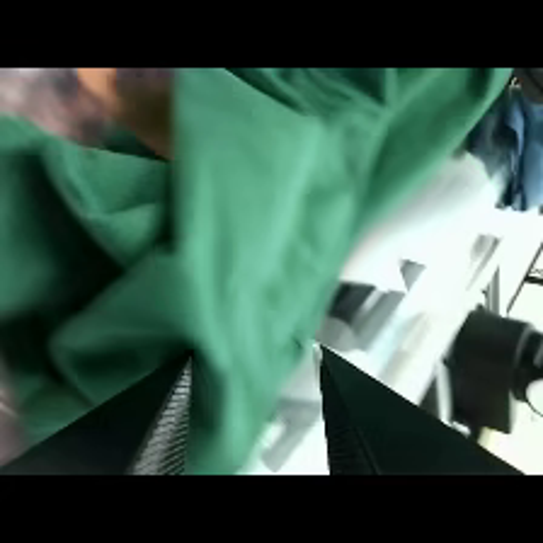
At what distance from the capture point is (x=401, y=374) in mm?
620

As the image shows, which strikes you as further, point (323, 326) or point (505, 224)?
point (505, 224)

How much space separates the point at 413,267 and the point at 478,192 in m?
0.170

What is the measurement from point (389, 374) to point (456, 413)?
17.2 cm

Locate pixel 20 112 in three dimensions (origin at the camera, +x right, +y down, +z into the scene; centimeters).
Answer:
(-10.1, -7.4, 25.4)

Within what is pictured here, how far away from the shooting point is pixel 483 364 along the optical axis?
651mm

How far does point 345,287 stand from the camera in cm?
52.6

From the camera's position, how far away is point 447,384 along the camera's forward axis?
0.681 meters

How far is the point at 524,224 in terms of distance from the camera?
0.933 metres

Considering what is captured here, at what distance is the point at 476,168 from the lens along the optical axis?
2.322 feet

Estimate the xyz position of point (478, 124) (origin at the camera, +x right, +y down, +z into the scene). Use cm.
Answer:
(26.9, -18.6, 69.4)

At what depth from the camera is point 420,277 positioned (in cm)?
61.9

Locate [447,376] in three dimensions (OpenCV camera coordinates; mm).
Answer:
(225, 111, 675)

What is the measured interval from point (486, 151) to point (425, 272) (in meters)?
0.205

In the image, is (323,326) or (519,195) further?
(519,195)

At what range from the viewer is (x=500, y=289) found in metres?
0.826

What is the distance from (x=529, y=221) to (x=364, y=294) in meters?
0.542

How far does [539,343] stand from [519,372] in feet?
0.127

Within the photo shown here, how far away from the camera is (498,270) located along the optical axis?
79.5cm

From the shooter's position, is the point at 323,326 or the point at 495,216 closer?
the point at 323,326

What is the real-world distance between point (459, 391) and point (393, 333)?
169mm
